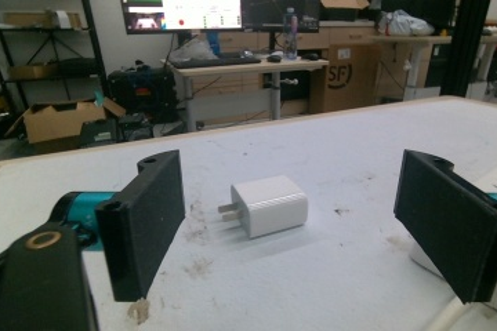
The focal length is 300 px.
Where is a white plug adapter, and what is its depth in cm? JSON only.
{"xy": [268, 206], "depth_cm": 22.1}
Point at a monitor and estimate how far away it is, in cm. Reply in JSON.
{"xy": [152, 17], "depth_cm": 148.2}
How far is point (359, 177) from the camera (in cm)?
31.5
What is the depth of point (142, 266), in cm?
7.4
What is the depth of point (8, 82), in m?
2.457
